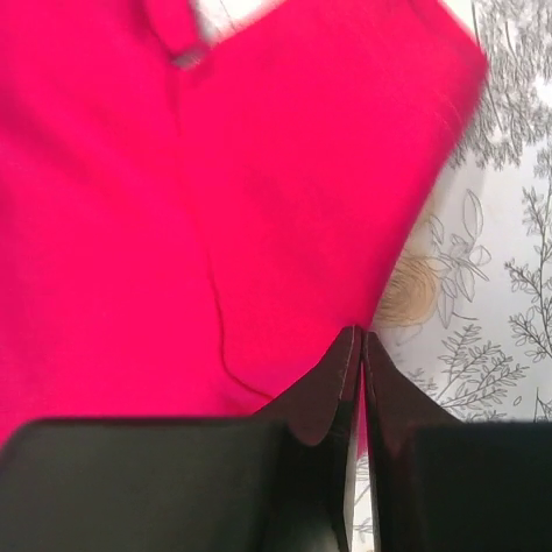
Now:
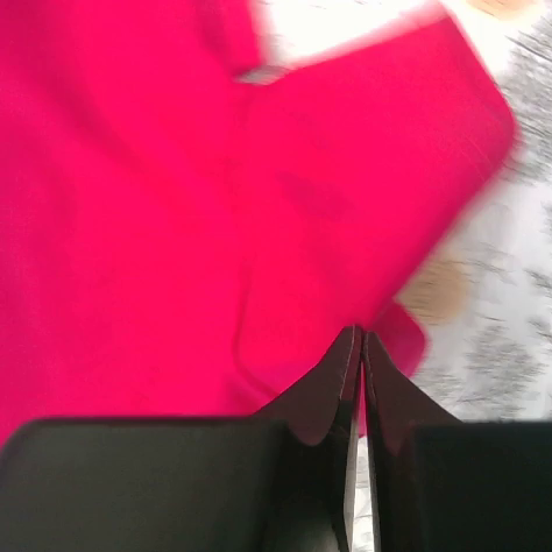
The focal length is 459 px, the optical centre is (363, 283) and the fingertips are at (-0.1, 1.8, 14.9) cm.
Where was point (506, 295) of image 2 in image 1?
[481, 292]
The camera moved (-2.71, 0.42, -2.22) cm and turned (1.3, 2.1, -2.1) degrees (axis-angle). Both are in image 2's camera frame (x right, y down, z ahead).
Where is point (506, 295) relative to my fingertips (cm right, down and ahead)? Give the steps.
Same point in image 1: (481, 292)
Lens distortion: small
With the camera's turn undone = (481, 292) rotated by (-1.3, -2.1, 2.1) degrees = (463, 306)
Disparity in x = 463 − 506 = -43 px
Pixels from centre = 463 − 363 = 100 px
Depth = (focal length × move right − pixels from centre × move ahead) ÷ disparity = (459 × (-2.71) − 100 × (-2.22)) ÷ (-43) = (-1243.89 − (-222)) ÷ (-43) = -1021.89 ÷ (-43) = 23.8 cm
Right of the camera = (x − centre x) × depth ÷ focal length = (506 − 363) × 23.8 ÷ 459 = 7.4 cm
Down from the camera = (y − centre y) × depth ÷ focal length = (295 − 283) × 23.8 ÷ 459 = 0.6 cm
Offset = (right, down, depth) − fingertips = (7.4, 0.6, 23.8) − (-0.1, 1.8, 14.9) = (7.5, -1.2, 8.9) cm
Between the fingers? no
